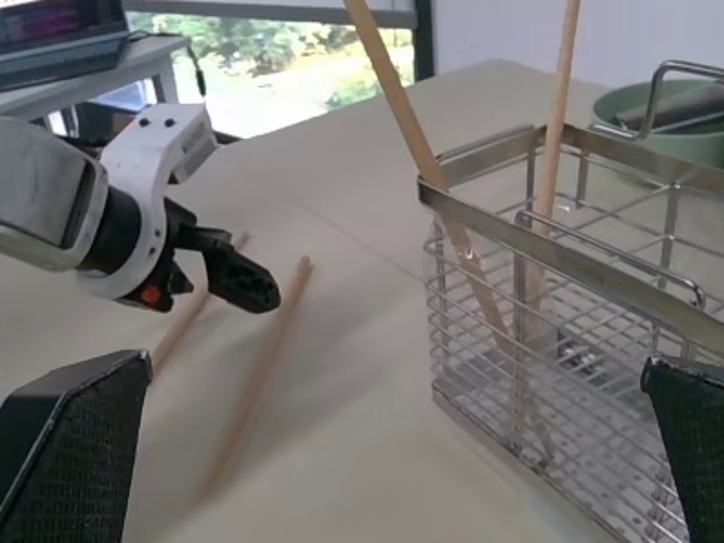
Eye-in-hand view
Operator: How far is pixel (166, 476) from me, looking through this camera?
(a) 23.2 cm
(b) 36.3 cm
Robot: (b) 36.3 cm
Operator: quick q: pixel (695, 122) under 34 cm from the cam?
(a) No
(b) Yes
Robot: (a) No
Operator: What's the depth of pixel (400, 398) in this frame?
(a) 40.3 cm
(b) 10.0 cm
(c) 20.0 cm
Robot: (a) 40.3 cm
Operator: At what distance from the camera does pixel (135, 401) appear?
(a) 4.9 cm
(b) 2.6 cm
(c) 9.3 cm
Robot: (c) 9.3 cm
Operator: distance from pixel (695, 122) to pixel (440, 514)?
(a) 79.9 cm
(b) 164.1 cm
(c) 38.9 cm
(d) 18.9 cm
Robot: (c) 38.9 cm
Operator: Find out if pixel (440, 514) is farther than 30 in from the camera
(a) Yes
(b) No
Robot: (b) No
